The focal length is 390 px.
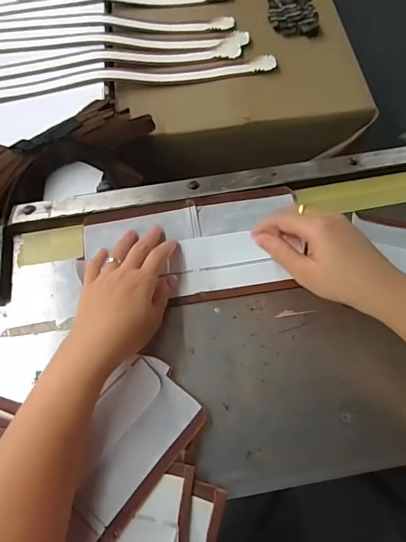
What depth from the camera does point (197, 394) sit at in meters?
0.351

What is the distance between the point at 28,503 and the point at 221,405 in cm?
16.4

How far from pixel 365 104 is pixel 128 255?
1.719 ft

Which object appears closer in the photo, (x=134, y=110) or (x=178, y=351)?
(x=178, y=351)

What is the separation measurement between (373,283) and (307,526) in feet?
0.864

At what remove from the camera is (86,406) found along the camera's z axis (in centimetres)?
29.7

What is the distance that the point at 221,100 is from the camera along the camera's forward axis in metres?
0.684

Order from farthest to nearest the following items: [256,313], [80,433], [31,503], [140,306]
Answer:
[256,313] > [140,306] > [80,433] > [31,503]

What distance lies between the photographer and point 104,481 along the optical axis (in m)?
0.310

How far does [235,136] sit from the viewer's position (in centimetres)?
68.1

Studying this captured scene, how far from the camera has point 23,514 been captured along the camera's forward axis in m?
0.261

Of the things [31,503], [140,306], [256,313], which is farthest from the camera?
[256,313]

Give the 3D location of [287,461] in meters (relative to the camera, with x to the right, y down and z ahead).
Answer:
(0.070, 0.158, 0.327)

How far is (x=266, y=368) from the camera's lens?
0.360m

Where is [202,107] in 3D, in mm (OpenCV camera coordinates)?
(-2, -283, 681)

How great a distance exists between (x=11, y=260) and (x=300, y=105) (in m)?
0.528

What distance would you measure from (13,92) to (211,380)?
639mm

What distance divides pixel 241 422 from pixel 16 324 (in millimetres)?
236

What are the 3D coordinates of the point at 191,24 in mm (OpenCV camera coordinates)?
(-23, -483, 772)

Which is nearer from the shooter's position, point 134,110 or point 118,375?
point 118,375

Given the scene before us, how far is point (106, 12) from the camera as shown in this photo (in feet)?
2.586

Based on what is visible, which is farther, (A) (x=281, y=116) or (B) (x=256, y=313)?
(A) (x=281, y=116)

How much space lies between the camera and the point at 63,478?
283mm
